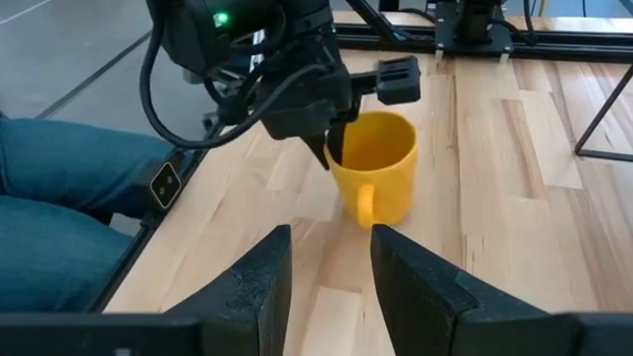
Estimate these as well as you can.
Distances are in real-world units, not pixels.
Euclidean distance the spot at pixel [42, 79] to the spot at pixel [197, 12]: 2810 mm
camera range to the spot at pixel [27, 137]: 552 mm
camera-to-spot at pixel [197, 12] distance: 207 mm
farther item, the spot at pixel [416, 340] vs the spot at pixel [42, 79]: The spot at pixel [42, 79]
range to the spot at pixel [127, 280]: 364 mm
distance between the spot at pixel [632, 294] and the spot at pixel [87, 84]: 2701 mm
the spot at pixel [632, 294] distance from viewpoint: 335 mm
